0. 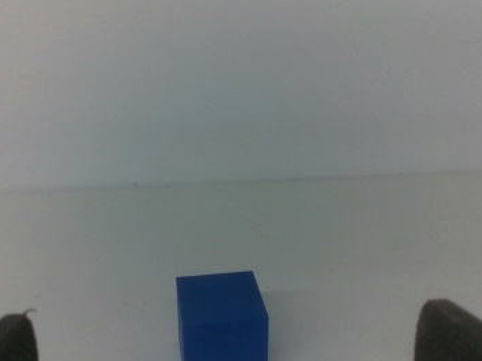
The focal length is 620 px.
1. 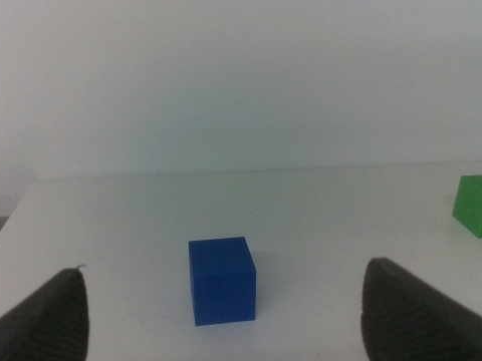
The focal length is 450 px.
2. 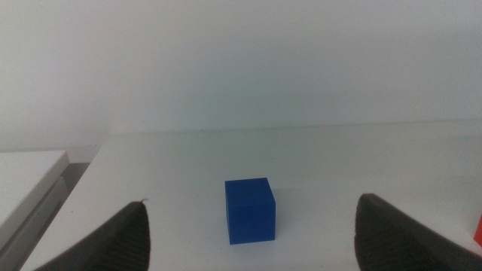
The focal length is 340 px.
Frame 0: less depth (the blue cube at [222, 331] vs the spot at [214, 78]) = The blue cube at [222, 331]
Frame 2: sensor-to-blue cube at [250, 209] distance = 35.4 centimeters
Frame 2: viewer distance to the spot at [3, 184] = 49.3 centimeters
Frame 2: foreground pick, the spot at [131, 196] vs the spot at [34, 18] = The spot at [131, 196]
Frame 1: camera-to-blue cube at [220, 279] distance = 35.3 centimeters
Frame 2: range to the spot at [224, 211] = 42.6 centimeters
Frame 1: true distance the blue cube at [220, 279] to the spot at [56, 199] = 31.7 centimeters
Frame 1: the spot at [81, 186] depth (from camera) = 60.4 centimeters
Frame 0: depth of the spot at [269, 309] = 44.5 centimeters
